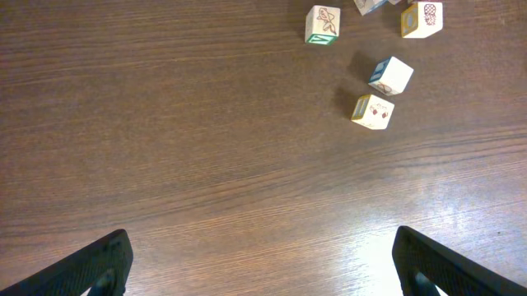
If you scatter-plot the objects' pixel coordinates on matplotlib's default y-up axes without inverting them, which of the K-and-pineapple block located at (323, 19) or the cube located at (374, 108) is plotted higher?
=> The cube
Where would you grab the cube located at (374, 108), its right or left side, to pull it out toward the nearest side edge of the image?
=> Right
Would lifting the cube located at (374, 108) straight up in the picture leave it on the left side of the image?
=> No
